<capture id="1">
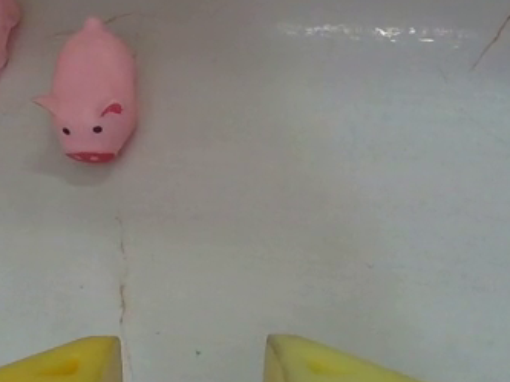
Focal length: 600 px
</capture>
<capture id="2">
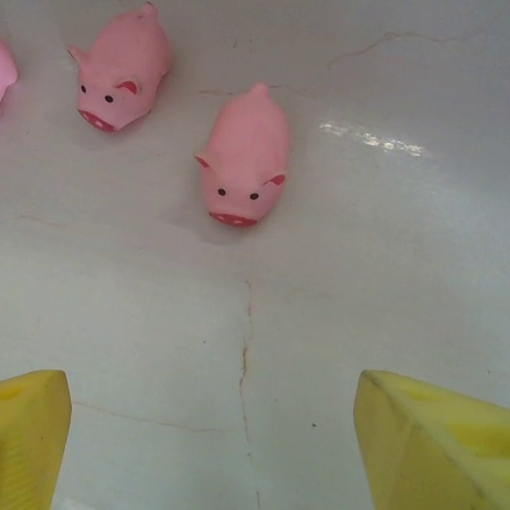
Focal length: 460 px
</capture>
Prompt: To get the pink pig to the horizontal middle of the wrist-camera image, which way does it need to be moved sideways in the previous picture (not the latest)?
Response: right

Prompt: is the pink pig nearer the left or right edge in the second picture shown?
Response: left

